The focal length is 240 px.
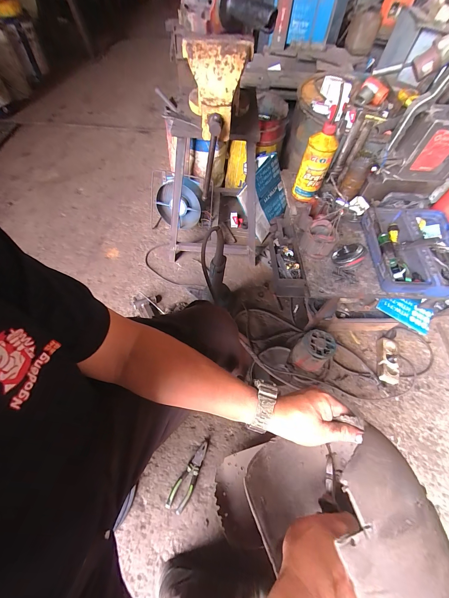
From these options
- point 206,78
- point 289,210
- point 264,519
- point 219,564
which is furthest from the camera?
point 289,210

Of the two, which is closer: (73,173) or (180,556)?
(180,556)

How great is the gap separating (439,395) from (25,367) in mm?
1138

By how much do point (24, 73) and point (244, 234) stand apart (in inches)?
78.87

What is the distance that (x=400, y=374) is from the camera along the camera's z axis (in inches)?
33.91

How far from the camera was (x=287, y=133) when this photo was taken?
39.95 inches

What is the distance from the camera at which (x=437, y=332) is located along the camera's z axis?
3.162 feet

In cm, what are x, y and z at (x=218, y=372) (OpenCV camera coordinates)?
(-0.9, 10.9, 36.3)

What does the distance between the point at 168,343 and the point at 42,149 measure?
5.536 feet

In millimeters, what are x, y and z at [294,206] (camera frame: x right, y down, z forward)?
(238, -315, 836)

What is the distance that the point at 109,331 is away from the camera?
31.7cm

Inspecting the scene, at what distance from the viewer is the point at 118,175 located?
1.351 meters

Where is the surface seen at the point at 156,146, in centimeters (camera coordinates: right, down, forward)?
(-40.5, -91.5, 146.7)

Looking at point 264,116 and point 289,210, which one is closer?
point 289,210

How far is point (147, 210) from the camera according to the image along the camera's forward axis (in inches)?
47.86

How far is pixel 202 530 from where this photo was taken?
628mm

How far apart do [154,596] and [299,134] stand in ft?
5.093

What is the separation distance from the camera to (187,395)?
35.0 centimetres

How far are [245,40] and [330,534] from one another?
83.9cm

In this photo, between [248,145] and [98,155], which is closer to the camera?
[248,145]

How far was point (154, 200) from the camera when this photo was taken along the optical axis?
4.164ft

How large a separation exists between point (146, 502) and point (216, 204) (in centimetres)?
111.5

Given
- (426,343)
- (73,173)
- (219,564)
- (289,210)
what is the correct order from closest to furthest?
(219,564) < (289,210) < (426,343) < (73,173)
